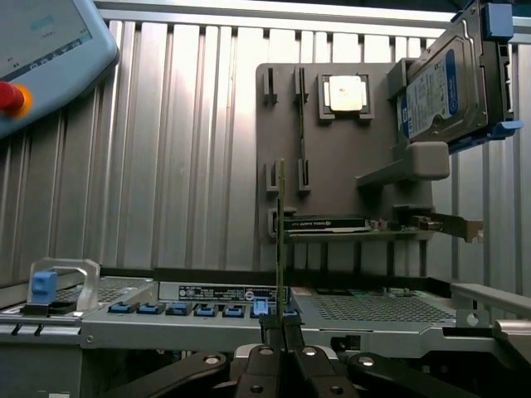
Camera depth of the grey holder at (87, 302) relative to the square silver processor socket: closer.
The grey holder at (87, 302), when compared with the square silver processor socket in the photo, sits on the left.
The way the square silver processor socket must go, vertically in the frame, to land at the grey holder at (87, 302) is down.
